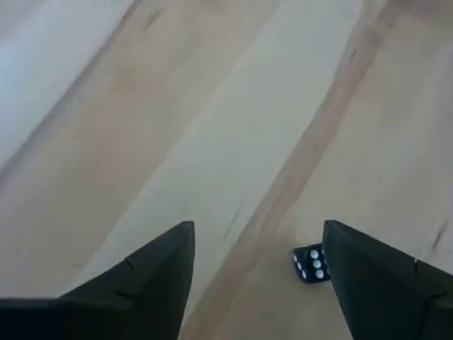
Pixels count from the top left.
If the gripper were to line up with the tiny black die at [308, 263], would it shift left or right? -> Measured against the claw, the tiny black die at [308, 263] lies right.
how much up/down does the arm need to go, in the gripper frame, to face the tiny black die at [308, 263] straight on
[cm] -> Aligning the fingers with the tiny black die at [308, 263], as seen in the wrist camera, takes a vertical move of 1.4cm down.
